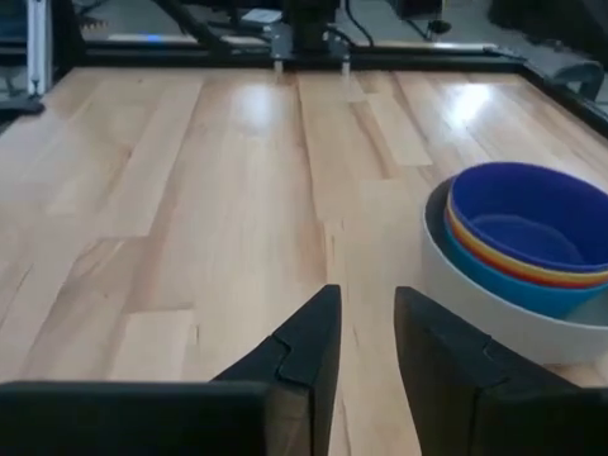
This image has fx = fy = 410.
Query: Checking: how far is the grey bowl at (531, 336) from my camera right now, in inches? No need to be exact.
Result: The camera sees the grey bowl at (531, 336) at a depth of 9 inches.
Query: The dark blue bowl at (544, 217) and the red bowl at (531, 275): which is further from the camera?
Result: Between the dark blue bowl at (544, 217) and the red bowl at (531, 275), the greater distance from the camera belongs to the dark blue bowl.
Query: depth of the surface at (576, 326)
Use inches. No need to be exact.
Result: The distance between the lens and the surface at (576, 326) is 8 inches.
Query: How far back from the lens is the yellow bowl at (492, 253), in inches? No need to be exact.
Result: The distance between the camera and the yellow bowl at (492, 253) comes out to 9 inches.
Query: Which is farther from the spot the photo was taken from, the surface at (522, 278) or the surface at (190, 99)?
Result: Between the surface at (522, 278) and the surface at (190, 99), the greater distance from the camera belongs to the surface at (190, 99).
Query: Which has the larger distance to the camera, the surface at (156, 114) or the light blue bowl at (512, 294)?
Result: In this photo, of the surface at (156, 114) and the light blue bowl at (512, 294), the more distant one is the surface at (156, 114).
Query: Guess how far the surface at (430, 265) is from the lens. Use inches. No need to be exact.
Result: The surface at (430, 265) is at a depth of 10 inches.
